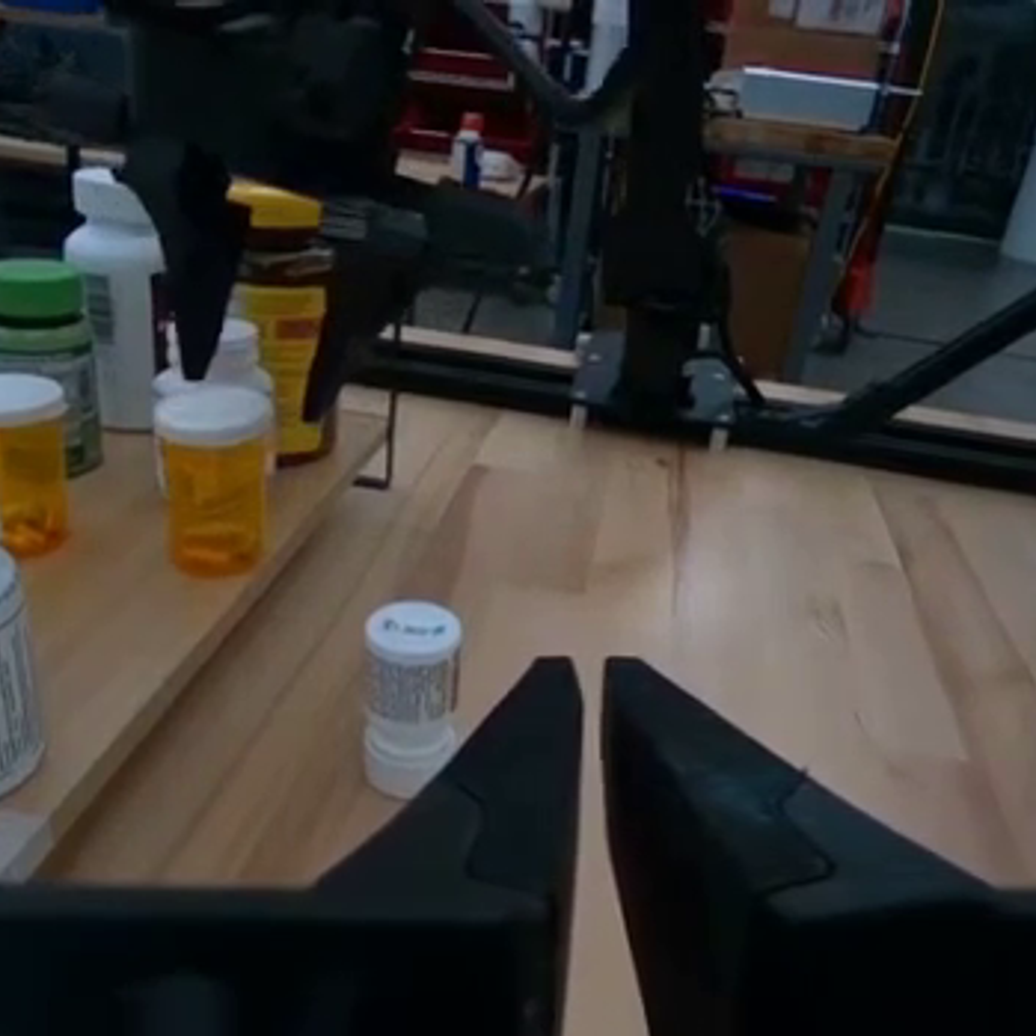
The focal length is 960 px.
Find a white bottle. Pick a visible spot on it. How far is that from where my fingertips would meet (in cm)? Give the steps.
Where the fingertips would meet: at (603, 711), depth ≈ 11.0 cm
White bottle: at (114, 253), depth ≈ 48.1 cm
Forward = object depth − fingertip depth = 48.1 − 11.0 = 37.1 cm
Right of the fingertips ≈ -21.1 cm
Down from the fingertips ≈ -16.5 cm
Total distance = √(forward² + right² + down²) = √(37.1² + (-21.1)² + (-16.5)²) = 45.8 cm
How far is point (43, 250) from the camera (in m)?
2.59
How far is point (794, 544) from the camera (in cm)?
59.6
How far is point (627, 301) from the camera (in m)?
0.69
